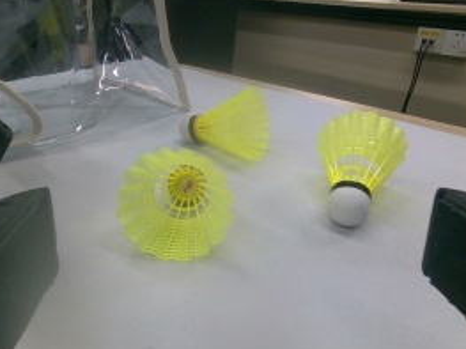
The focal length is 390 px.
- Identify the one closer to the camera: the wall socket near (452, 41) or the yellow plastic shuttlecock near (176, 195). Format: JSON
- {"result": "yellow plastic shuttlecock"}
